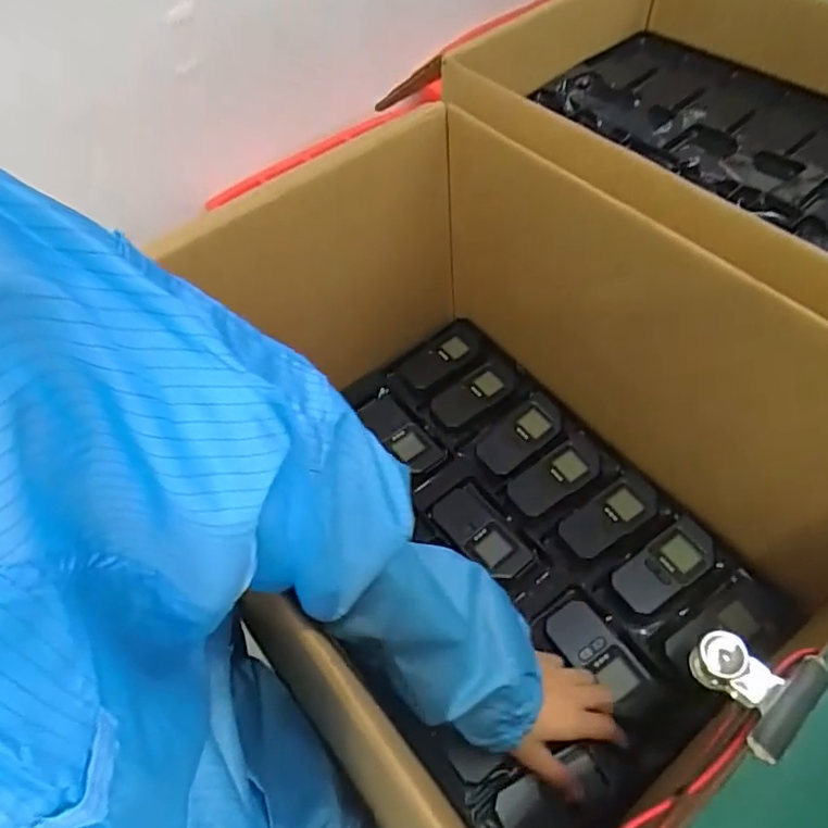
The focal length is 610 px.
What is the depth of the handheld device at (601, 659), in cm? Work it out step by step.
Opposite edges: (555, 611), (647, 710)
True span ≈ 12.6 cm
Apparent span = √((647 − 555)² + (710 − 611)²) = 135 px
Distance = focal length × true span / apparent span = 610 × 12.6 / 135 = 56.9 cm
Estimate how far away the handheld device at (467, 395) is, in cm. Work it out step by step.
Opposite edges: (436, 420), (509, 371)
True span ≈ 10.9 cm
Apparent span = √((509 − 436)² + (420 − 371)²) = 88 px
Distance = focal length × true span / apparent span = 610 × 10.9 / 88 = 75.6 cm
